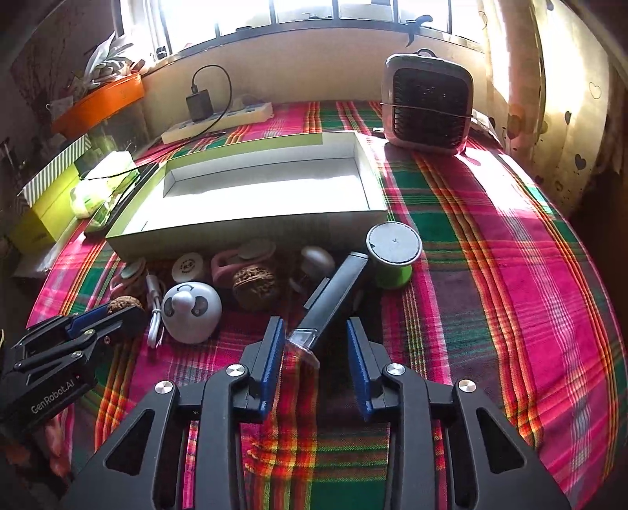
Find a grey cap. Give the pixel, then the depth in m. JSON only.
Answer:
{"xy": [394, 254], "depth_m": 0.131}

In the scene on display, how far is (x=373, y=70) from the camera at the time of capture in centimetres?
41.0

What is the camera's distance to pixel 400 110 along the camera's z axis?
236 mm

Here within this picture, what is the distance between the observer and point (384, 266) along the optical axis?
131 millimetres

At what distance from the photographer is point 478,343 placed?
0.119m

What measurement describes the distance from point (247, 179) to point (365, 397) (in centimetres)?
24.5

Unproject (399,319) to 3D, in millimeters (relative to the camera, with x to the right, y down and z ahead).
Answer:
(53, 35, 138)

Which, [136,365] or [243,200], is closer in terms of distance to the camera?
[136,365]

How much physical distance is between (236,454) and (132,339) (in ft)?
0.491

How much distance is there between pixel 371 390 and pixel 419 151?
0.303 m

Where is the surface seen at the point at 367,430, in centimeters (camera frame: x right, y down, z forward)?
(2.8, 8.5, 9.9)

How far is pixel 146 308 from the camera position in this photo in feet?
0.514

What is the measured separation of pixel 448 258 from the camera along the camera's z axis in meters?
0.163

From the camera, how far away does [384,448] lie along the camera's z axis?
91 millimetres

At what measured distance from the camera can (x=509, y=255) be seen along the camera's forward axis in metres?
0.158

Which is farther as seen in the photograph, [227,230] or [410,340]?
[227,230]

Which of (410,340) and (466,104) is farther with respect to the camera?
(466,104)

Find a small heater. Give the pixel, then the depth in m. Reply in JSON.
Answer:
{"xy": [425, 106], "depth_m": 0.220}

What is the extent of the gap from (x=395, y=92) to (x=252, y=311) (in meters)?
0.281

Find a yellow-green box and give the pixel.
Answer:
(51, 199)
